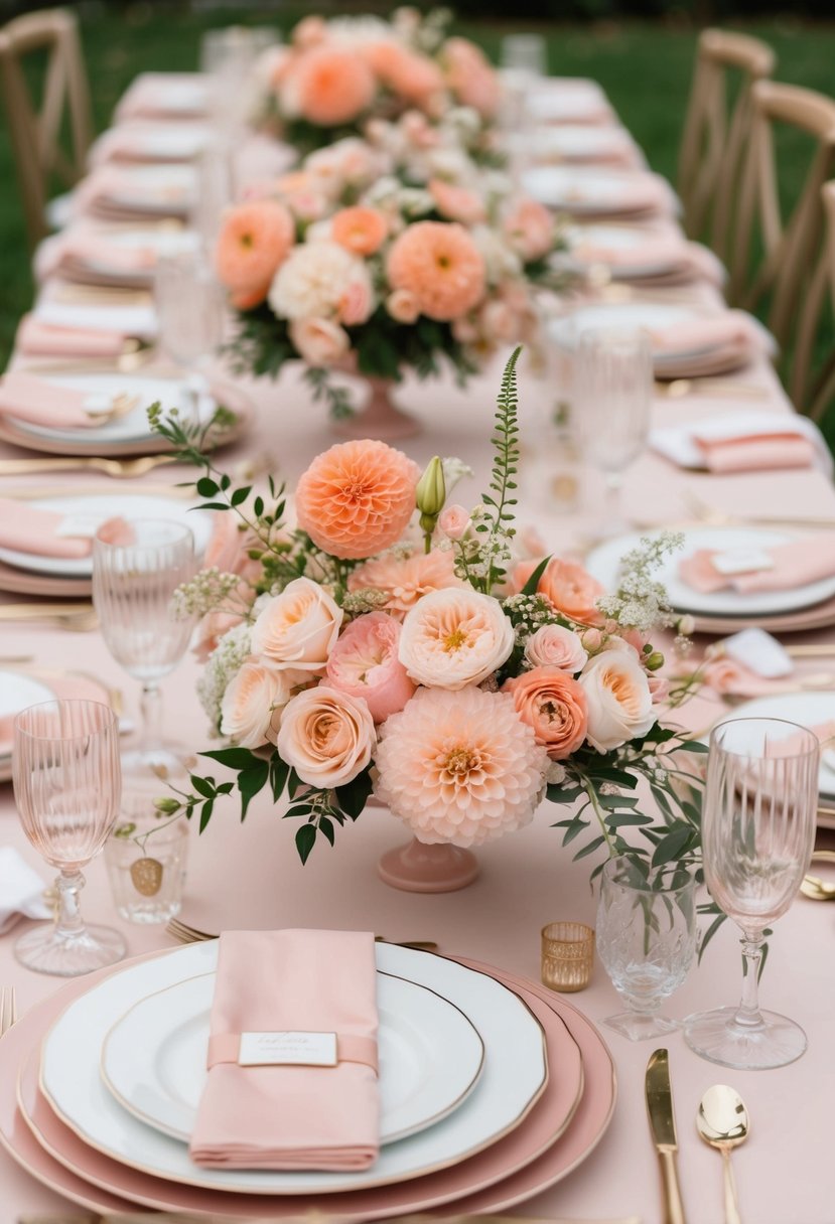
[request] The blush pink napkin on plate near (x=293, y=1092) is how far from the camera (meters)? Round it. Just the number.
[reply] 1.4
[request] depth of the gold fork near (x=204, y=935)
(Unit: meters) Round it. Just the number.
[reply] 1.6
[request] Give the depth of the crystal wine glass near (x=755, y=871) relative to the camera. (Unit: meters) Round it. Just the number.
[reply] 1.5
